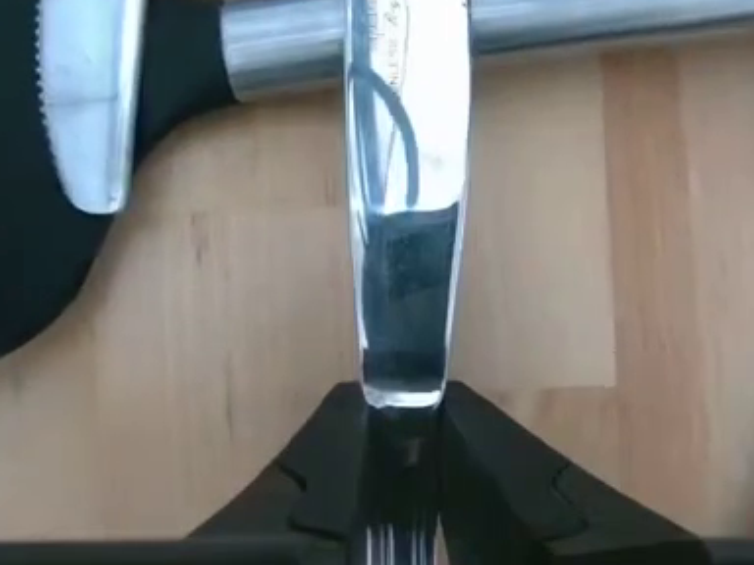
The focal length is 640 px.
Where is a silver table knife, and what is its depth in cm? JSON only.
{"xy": [407, 34], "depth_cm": 9.1}
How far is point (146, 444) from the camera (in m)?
0.114
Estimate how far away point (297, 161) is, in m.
0.115
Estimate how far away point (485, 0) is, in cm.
9.8
